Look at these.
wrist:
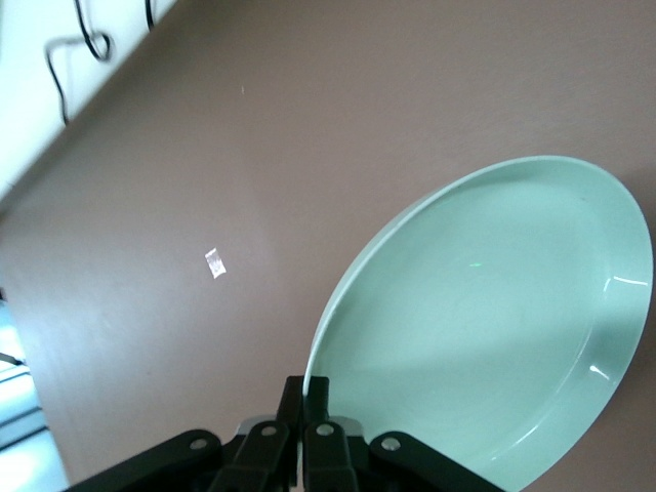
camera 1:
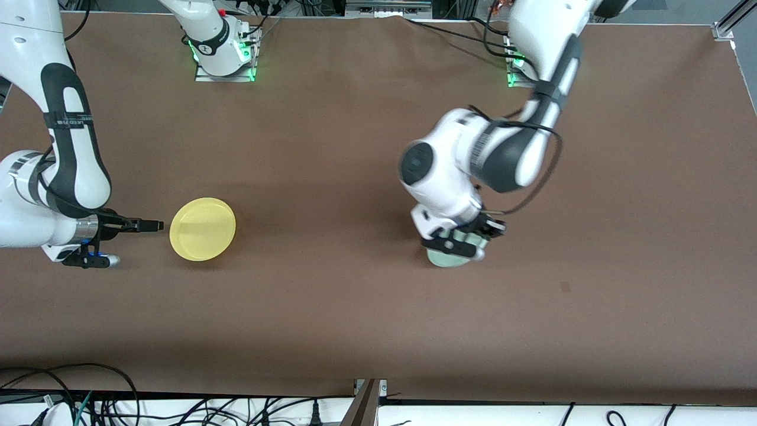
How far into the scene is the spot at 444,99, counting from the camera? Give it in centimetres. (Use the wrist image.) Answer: 29.4 centimetres
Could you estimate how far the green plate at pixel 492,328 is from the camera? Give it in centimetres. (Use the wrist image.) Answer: 18.3 centimetres
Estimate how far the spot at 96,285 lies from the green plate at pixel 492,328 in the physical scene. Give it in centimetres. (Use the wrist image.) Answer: 64.2 centimetres
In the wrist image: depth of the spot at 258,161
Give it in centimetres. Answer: 40.2 centimetres
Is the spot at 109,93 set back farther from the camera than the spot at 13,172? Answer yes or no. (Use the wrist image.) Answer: no
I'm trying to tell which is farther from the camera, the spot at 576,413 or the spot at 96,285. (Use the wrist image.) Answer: the spot at 96,285
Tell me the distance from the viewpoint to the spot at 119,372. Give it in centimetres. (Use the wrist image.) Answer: 65.1 centimetres
